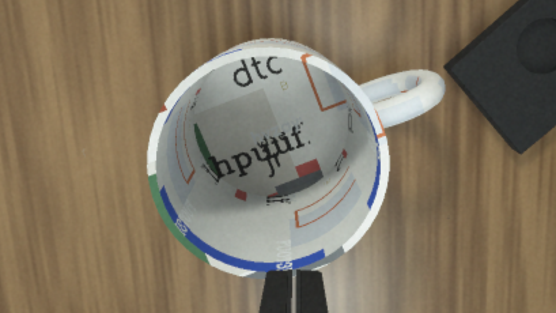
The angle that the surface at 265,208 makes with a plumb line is 2 degrees.
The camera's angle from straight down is 16 degrees.
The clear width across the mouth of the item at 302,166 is 78 mm.
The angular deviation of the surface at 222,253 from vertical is 1 degree.
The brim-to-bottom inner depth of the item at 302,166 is 74 mm.
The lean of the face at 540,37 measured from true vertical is 90 degrees.
